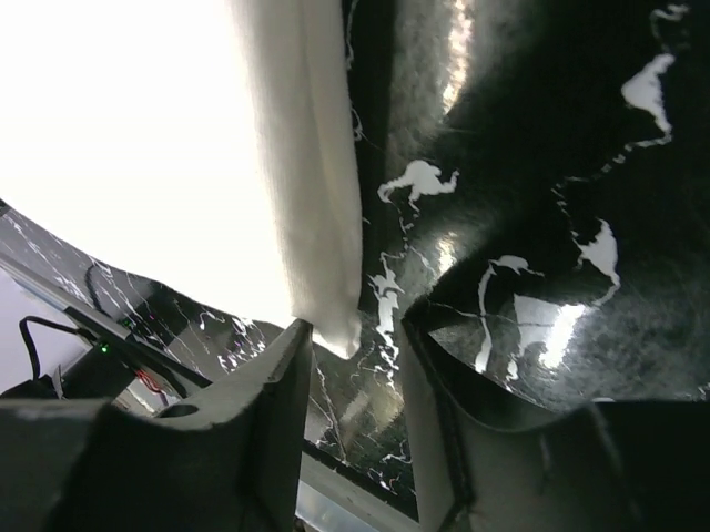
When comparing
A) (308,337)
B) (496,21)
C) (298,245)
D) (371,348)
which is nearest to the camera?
(496,21)

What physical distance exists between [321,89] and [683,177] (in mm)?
68

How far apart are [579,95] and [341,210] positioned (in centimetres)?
6.0

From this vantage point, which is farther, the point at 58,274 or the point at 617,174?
the point at 58,274

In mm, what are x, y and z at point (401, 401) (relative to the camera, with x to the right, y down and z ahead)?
(19, 60, 198)

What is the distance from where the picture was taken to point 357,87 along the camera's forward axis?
94 mm

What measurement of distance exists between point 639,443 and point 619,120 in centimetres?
5.9

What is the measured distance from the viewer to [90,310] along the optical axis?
0.502m

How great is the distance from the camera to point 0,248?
531 mm

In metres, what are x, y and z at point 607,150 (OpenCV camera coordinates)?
(0.043, -0.021, 0.075)

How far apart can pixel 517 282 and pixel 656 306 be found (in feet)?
0.097

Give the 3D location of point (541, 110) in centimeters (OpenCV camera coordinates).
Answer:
(3.2, -2.9, 7.7)

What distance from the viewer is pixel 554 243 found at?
0.095 m

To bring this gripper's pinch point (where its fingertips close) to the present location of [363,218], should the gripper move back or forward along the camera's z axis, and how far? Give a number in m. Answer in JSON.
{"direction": "back", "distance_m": 0.025}

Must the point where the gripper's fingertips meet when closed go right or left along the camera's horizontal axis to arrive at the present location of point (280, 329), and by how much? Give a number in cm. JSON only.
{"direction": "left", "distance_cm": 3.8}

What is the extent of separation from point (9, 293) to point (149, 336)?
455mm

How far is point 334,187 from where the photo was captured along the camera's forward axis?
107 millimetres

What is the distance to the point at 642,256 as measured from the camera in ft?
0.280

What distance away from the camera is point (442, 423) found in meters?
0.072

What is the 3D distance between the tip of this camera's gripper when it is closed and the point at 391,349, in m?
0.026

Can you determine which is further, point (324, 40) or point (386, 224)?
point (386, 224)

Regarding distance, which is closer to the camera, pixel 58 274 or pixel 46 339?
pixel 58 274

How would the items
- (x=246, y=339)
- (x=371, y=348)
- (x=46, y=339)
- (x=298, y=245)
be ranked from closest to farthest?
(x=298, y=245) < (x=371, y=348) < (x=246, y=339) < (x=46, y=339)

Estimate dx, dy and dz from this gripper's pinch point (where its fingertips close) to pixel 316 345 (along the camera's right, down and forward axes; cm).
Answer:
(-1.8, 1.6, 5.5)

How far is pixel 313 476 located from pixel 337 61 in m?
0.432

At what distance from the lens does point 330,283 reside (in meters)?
0.130

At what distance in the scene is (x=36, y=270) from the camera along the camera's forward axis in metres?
0.514
